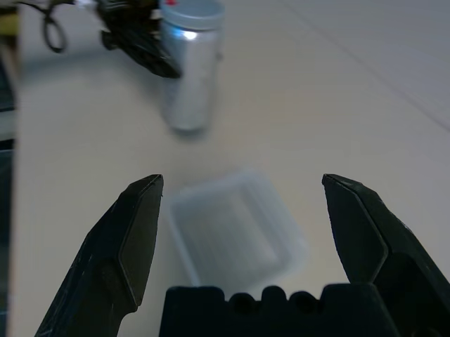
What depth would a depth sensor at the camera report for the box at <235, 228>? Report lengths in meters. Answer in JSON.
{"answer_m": 0.288}
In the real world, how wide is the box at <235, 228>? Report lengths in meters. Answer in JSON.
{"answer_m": 0.126}
